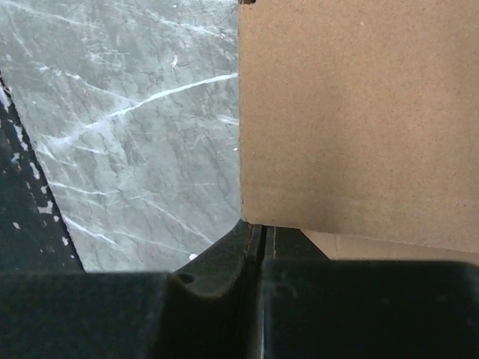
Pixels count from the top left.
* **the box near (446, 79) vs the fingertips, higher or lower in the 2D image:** Higher.
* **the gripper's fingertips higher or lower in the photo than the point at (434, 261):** Higher.
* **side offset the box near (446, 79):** Right: 4 cm.
